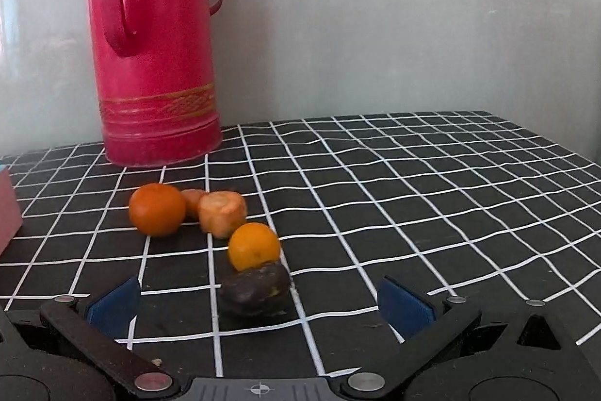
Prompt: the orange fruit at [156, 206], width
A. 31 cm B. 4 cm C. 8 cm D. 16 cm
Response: B. 4 cm

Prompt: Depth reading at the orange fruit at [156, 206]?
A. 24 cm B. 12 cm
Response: A. 24 cm

